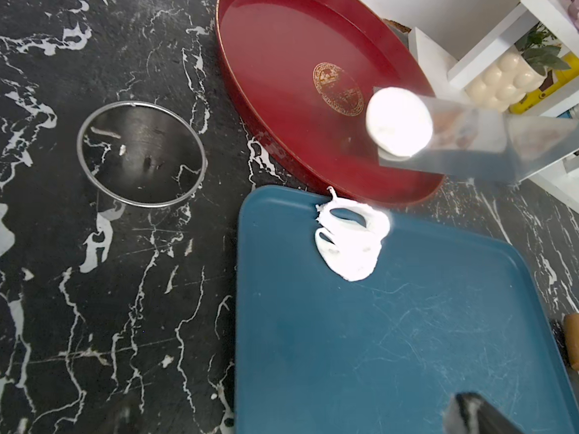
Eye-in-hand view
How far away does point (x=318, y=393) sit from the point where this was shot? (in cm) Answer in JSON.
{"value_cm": 22.5}
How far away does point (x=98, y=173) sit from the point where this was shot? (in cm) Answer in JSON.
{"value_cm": 22.1}
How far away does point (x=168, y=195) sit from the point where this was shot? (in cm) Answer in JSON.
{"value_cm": 23.8}
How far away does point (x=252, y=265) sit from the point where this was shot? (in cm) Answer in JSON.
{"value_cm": 24.1}
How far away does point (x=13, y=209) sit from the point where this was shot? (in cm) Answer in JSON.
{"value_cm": 19.0}
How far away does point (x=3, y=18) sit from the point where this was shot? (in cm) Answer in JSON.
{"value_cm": 23.3}
